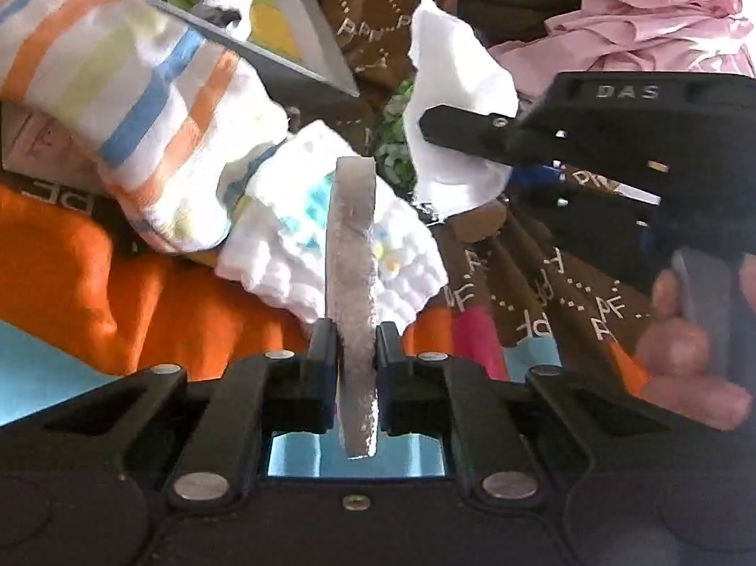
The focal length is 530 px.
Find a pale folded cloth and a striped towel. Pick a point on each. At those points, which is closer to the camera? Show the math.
Pale folded cloth: pixel (351, 243), depth ≈ 13.5 cm
Striped towel: pixel (126, 89), depth ≈ 16.7 cm
Comparison: 13.5 < 16.7
Closer to the camera: pale folded cloth
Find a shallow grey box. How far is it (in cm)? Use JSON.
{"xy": [302, 36], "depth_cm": 48.2}
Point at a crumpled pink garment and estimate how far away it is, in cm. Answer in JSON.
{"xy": [654, 19], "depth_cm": 61.7}
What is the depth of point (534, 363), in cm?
33.7
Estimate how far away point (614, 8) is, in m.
0.683
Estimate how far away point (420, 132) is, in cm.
21.7
